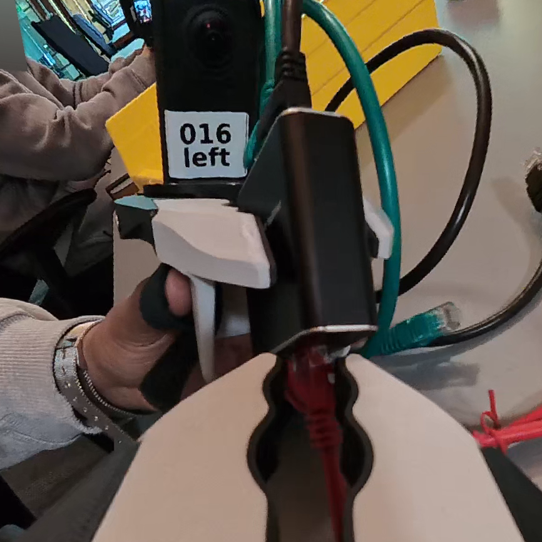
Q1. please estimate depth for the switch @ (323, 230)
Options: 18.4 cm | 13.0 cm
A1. 13.0 cm

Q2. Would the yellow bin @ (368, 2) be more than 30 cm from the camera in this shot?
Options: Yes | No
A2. Yes

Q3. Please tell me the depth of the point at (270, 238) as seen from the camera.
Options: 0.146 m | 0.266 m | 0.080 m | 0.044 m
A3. 0.146 m

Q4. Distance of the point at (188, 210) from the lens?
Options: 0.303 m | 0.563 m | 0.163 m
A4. 0.163 m

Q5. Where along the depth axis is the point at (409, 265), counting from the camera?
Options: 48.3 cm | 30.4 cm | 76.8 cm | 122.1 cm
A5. 30.4 cm

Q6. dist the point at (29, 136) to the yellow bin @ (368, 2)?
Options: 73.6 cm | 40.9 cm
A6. 73.6 cm

